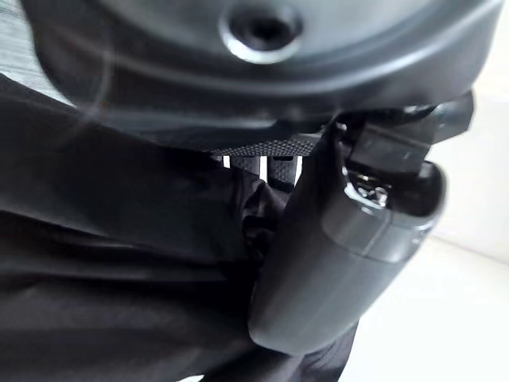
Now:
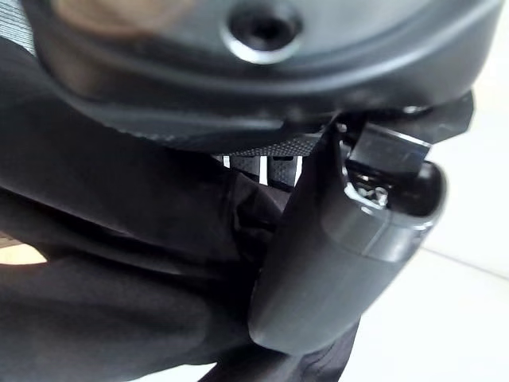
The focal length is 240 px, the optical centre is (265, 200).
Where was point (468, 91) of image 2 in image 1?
on the gripper
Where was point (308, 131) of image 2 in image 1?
on the gripper
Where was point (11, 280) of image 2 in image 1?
out of view
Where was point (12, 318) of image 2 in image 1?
out of view
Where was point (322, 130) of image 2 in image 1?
on the gripper
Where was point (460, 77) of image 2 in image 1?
on the gripper
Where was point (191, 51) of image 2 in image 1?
on the gripper
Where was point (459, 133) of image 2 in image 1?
on the gripper
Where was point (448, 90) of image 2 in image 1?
on the gripper
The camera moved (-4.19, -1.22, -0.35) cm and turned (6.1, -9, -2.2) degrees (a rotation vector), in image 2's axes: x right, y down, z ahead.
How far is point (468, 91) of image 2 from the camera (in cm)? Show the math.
Same point in image 1: it moves with the camera, so can't triangulate
Depth ≈ 5.5 cm
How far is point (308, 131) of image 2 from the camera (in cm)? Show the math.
Same point in image 1: it moves with the camera, so can't triangulate
Depth ≈ 6.5 cm
